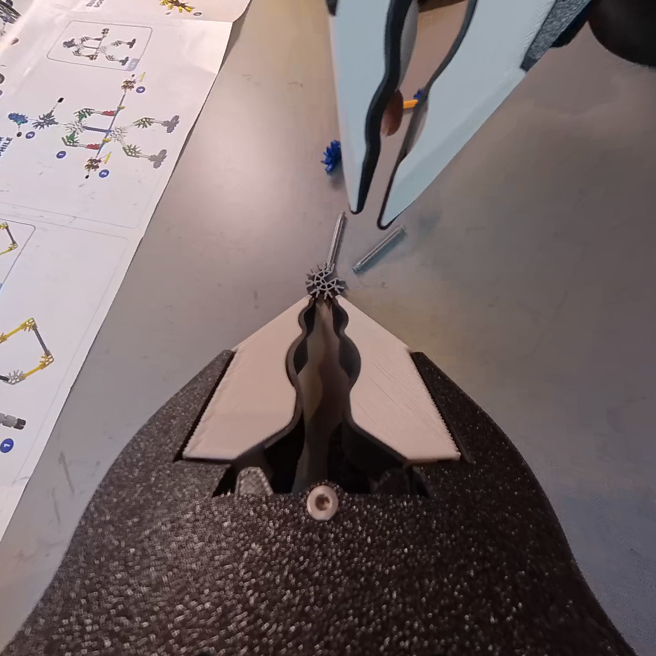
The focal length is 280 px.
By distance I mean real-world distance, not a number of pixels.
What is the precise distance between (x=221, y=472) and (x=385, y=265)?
0.134 meters

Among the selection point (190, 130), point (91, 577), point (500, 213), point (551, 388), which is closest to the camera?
point (91, 577)

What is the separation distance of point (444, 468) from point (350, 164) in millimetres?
119

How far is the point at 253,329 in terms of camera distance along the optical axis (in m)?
0.153

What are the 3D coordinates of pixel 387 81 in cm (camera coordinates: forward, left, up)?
(9.7, -2.1, 8.7)

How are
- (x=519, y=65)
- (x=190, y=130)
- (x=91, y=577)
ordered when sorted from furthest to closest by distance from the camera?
(x=190, y=130)
(x=519, y=65)
(x=91, y=577)

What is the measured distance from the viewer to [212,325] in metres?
0.154

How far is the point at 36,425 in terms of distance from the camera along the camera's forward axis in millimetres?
142

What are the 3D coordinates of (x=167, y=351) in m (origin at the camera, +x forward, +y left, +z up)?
(0.151, 0.088, -0.013)

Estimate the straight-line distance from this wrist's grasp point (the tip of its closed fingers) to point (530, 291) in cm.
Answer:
11.3

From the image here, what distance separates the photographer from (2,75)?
208 millimetres

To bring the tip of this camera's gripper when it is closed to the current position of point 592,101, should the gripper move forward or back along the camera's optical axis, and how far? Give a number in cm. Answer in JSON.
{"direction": "forward", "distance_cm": 3.4}

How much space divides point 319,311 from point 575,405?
13.7 cm

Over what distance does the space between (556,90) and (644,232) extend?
0.381 feet

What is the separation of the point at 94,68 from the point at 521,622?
36.4 centimetres

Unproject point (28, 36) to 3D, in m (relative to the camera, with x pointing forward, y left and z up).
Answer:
(0.219, 0.238, 0.232)

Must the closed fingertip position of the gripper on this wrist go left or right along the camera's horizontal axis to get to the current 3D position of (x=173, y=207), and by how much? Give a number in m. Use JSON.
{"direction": "left", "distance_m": 0.099}

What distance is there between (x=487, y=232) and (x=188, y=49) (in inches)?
10.38

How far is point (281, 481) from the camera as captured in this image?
13.1cm

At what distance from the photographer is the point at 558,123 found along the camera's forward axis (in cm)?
18.3

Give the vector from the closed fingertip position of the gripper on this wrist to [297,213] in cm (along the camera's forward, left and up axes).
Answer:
(2.0, 1.9, 5.7)

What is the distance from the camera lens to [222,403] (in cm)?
7.7

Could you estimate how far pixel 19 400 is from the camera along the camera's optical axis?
0.146 m

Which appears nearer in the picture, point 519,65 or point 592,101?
point 519,65

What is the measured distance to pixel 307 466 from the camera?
0.133 meters

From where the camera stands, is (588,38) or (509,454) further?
(588,38)
